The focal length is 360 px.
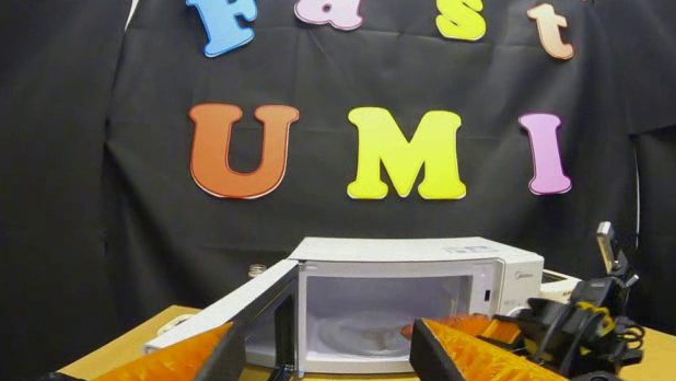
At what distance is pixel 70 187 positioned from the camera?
70.5 centimetres

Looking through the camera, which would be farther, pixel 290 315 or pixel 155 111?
pixel 155 111

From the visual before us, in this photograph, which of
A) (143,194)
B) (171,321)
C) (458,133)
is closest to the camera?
(171,321)

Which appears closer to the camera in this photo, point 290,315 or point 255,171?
point 290,315

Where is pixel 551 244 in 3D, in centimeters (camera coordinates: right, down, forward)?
(64.9, 19.5, 91.4)

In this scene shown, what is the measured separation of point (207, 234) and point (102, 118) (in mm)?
478

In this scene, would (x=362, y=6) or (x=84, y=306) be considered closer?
(x=84, y=306)

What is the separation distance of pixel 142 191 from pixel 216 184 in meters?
0.213

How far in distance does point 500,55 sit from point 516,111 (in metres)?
0.230

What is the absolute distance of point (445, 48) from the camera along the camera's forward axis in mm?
1000

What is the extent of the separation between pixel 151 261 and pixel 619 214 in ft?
4.873

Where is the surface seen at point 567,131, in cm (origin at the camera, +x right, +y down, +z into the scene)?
(74.4, -20.6, 94.7)

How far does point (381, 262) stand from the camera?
1.567 ft

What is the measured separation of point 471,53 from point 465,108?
0.755ft

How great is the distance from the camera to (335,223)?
0.933m

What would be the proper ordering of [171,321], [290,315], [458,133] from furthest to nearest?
[458,133] → [171,321] → [290,315]

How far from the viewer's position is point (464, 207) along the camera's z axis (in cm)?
94.0

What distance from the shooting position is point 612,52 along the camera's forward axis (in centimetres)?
96.4

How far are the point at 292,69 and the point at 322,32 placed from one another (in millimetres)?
174

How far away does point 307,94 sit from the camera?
0.962m

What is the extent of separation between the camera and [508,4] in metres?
1.022

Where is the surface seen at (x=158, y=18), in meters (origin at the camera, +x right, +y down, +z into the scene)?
(-0.591, -0.629, 0.903)

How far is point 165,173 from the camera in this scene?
2.866ft
